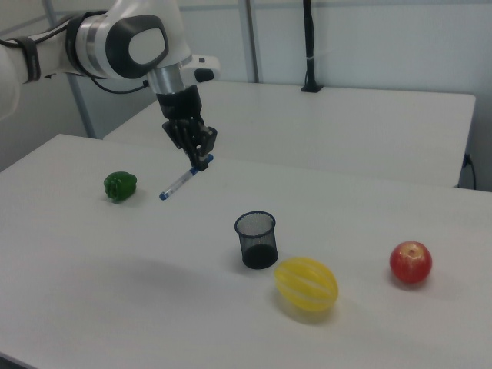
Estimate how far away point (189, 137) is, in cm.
87.4
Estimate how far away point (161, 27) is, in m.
0.729
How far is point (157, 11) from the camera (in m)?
0.731
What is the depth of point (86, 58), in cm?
71.5
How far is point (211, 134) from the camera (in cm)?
85.3
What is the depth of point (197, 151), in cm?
89.4
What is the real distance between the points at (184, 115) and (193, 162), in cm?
12.5
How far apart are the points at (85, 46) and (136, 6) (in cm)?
9.8
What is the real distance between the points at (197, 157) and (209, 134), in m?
0.075
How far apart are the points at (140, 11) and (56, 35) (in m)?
0.140
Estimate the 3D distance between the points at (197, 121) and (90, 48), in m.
0.232
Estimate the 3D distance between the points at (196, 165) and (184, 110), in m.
0.146
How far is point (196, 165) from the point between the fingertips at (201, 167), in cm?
1.1
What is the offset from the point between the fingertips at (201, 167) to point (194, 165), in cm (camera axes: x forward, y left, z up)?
-0.4, 1.4, 0.4
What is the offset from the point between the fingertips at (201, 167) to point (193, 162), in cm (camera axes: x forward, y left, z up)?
-0.8, 1.5, 1.1
